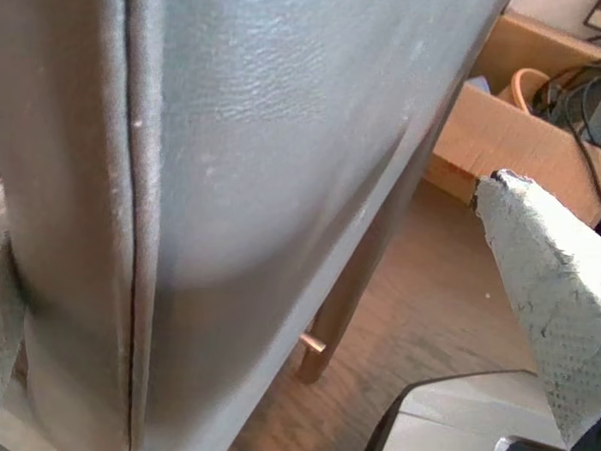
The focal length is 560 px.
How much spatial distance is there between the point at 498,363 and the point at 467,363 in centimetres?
5.3

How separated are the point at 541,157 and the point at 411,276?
281mm

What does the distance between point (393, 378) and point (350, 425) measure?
108mm

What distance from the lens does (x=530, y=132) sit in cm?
98.2

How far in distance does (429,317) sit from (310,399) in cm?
26.5

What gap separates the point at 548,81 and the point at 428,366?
60.7 centimetres

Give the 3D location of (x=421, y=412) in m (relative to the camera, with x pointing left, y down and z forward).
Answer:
(-0.116, 0.182, 0.564)

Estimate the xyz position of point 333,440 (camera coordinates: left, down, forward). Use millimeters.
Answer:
(-42, 283, 748)

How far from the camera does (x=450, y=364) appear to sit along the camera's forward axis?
0.88m

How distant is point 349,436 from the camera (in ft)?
2.48

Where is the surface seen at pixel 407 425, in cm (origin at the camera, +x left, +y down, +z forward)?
(-10.0, 19.1, 55.2)

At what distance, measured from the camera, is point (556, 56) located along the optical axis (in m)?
1.12

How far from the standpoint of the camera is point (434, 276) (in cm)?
99.5

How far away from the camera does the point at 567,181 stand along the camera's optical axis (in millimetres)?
927

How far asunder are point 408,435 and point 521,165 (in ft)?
1.83

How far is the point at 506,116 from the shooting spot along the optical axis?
1004mm

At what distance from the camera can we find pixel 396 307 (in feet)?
3.04

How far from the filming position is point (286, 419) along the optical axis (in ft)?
2.44
